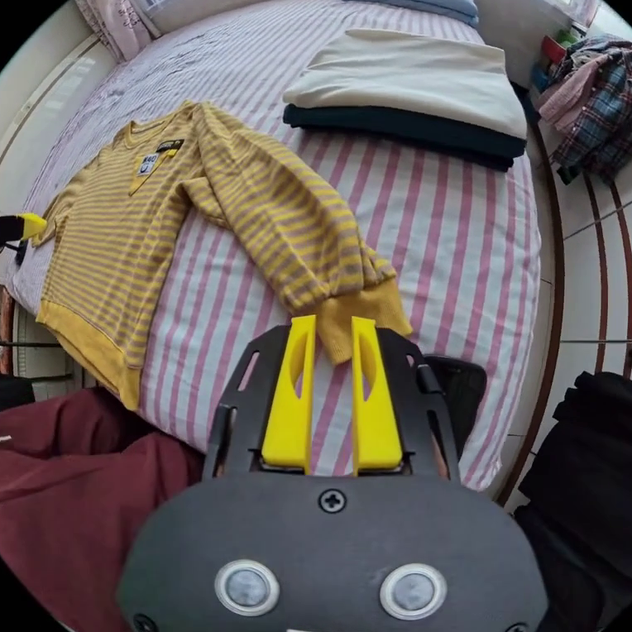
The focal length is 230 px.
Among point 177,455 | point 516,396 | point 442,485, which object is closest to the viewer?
point 442,485

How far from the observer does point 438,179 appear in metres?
0.297

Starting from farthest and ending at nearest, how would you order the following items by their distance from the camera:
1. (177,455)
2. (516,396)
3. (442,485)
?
1. (177,455)
2. (516,396)
3. (442,485)

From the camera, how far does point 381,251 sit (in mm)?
302

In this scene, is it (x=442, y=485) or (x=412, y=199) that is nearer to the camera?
(x=442, y=485)

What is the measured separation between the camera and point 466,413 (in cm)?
25.6

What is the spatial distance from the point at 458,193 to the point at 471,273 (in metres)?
0.131

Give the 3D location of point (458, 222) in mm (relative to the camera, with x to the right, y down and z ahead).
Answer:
(206, -140, 286)

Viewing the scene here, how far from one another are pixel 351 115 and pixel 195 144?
348 millimetres

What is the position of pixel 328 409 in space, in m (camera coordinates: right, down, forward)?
(0.016, 0.125, 0.298)

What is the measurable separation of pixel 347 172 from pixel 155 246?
353 millimetres

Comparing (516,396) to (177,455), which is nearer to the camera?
(516,396)

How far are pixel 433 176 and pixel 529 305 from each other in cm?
25.6

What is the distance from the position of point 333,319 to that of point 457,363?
174 mm

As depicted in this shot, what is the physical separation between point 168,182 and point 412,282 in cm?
52.2

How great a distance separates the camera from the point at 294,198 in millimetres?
327

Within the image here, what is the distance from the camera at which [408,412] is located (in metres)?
0.070

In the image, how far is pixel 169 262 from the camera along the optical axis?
1.198 ft

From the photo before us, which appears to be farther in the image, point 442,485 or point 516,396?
point 516,396

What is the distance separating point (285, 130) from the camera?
0.359 metres

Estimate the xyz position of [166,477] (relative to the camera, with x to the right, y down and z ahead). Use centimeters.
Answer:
(-27.5, 28.4, 30.8)

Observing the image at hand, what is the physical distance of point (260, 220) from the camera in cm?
33.1

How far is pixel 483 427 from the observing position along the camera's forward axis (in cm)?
26.2
